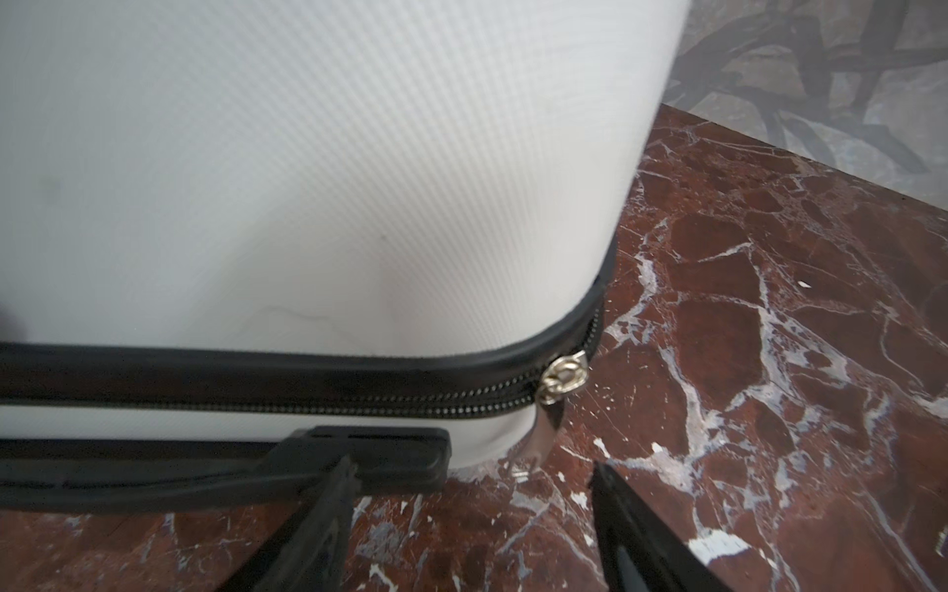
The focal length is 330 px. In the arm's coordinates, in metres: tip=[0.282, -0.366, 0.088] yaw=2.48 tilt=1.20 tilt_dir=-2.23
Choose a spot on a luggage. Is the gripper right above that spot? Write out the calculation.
Luggage: at (314, 196)
Where the gripper would land: (469, 538)
Error right in the image: about -0.026 m
Error up in the image: about 0.024 m
Image right, in the arm's axes = (cos(yaw), sin(yaw)) = (cos(2.48), sin(2.48)) = (-0.789, 0.614)
Image up, in the arm's axes = (-sin(yaw), cos(yaw)) = (-0.614, -0.789)
Move = error right * image right + error up * image up = -0.026 * (-0.789, 0.614) + 0.024 * (-0.614, -0.789) = (0.006, -0.035) m
Target = tip + move = (0.282, -0.366) + (0.006, -0.035) = (0.288, -0.401) m
Length of the move = sqrt(0.006^2 + (-0.035)^2) = 0.036 m
Lined up (within 0.02 m)? 0.036 >= 0.02, so no
